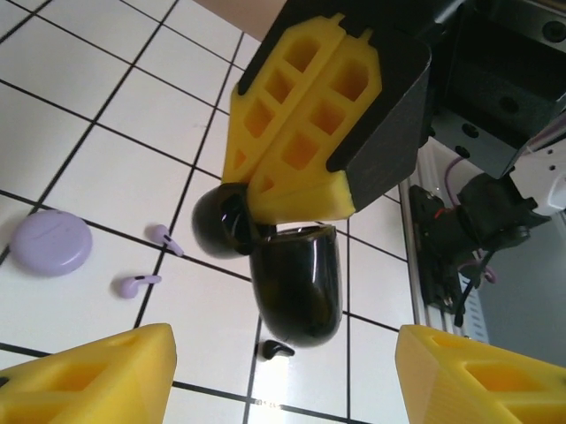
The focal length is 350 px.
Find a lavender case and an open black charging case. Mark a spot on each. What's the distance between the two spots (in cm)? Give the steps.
Lavender case: at (50, 242), depth ≈ 24.0 cm
Open black charging case: at (296, 283), depth ≈ 8.7 cm
Offset across the image ≈ 16.4 cm
Depth offset = 24.0 - 8.7 = 15.3 cm
Total distance = √(offset across the image² + depth offset²) = √(16.4² + 15.3²) = 22.4 cm
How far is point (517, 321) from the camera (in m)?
0.53
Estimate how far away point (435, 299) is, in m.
0.44
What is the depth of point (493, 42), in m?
0.10
